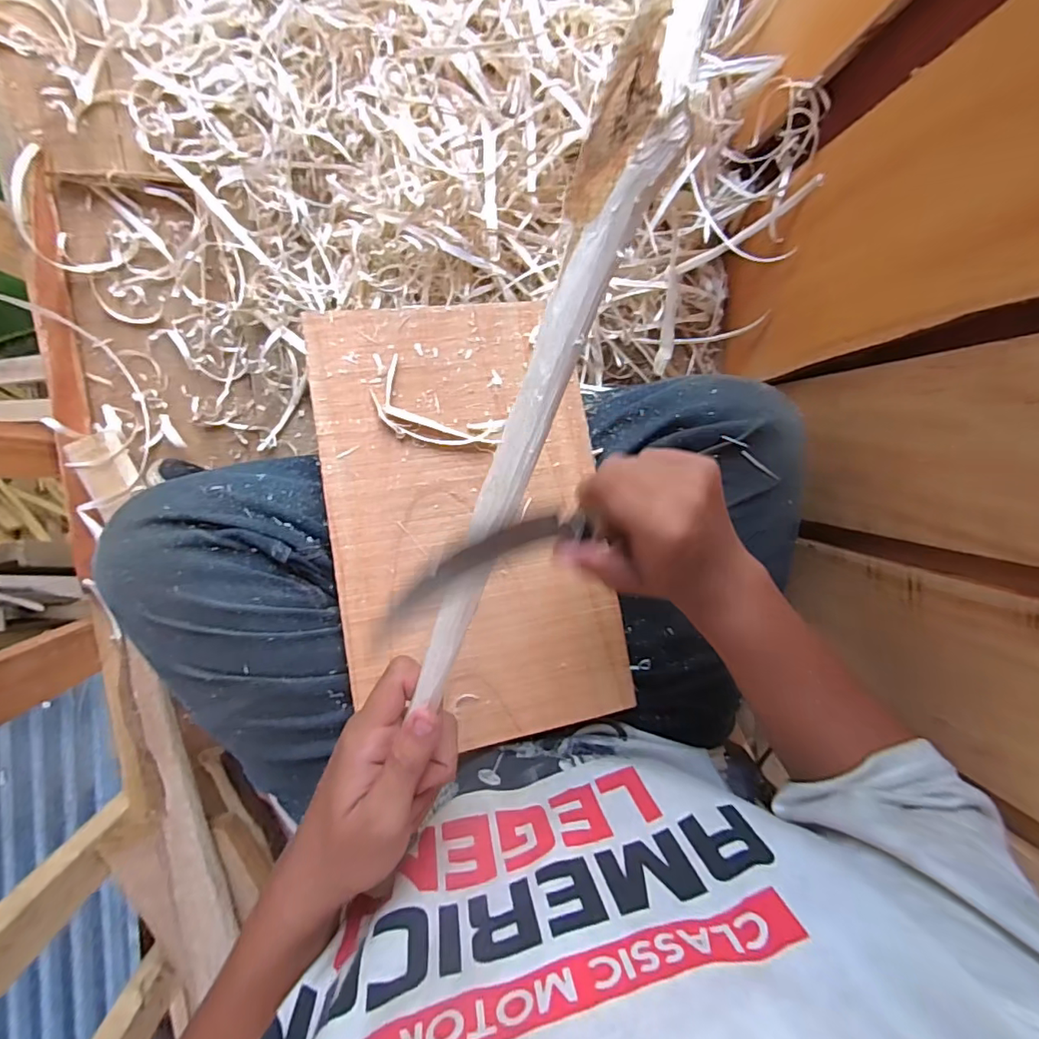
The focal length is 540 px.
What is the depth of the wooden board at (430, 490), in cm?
39.9
